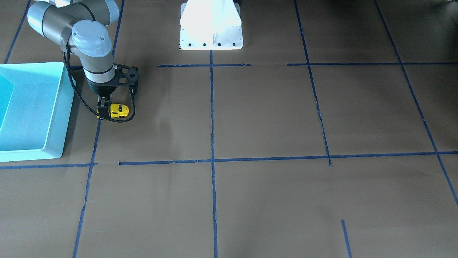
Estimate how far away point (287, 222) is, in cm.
76.0
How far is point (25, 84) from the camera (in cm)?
91.7
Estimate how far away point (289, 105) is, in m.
0.933
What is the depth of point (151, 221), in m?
0.749
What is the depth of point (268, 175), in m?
0.818
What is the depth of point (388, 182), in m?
0.826
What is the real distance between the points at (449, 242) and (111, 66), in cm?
111.2
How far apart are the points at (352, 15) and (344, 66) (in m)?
0.309
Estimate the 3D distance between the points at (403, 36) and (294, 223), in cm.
98.5
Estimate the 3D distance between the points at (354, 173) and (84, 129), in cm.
93.7
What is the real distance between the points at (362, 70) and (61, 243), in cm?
121.8
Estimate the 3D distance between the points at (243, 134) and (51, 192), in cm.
63.9
